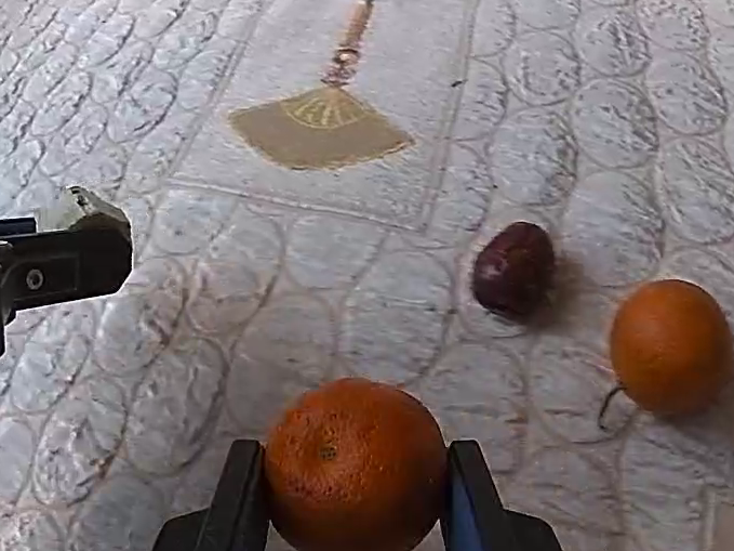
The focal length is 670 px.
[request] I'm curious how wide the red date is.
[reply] ~2.3 centimeters
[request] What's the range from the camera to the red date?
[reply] ~17.4 centimeters
